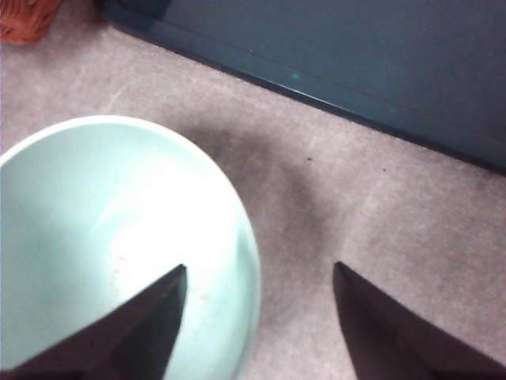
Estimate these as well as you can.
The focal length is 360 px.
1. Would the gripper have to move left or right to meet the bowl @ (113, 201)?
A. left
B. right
A
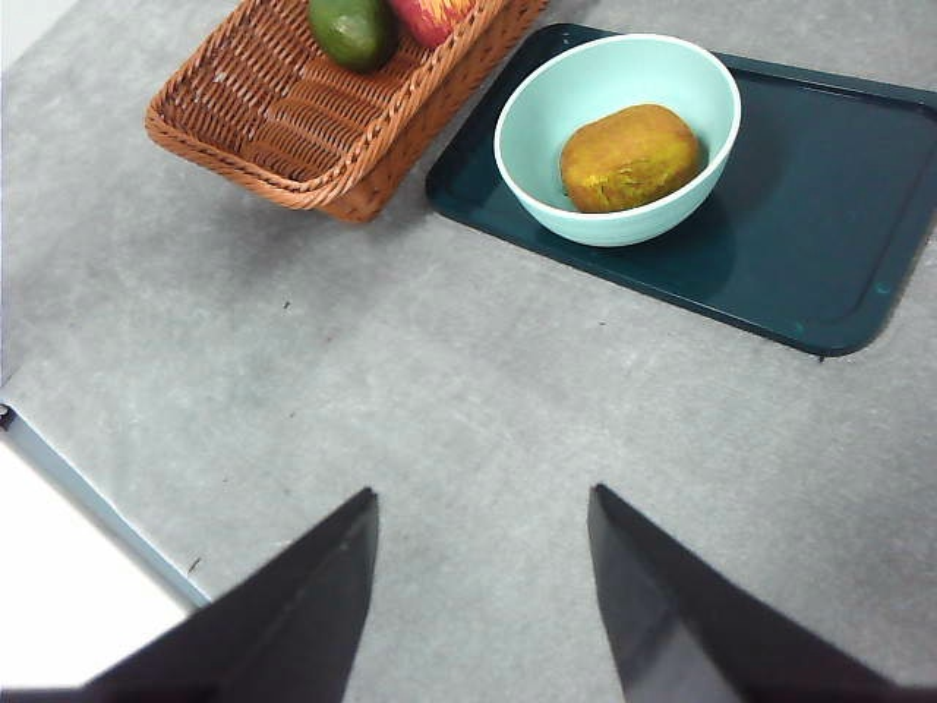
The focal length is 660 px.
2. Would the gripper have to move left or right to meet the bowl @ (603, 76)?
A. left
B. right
B
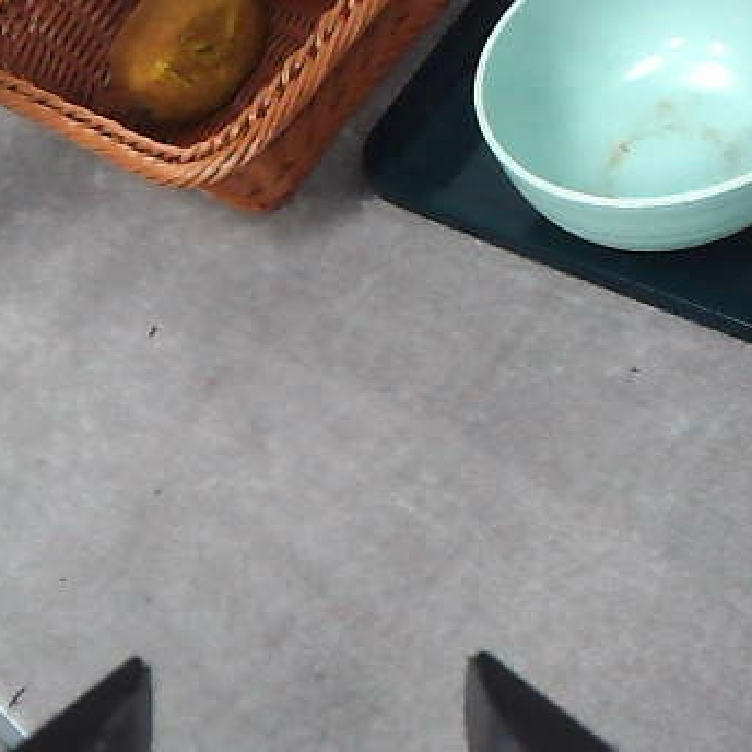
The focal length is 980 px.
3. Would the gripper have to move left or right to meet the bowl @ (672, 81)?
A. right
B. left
A
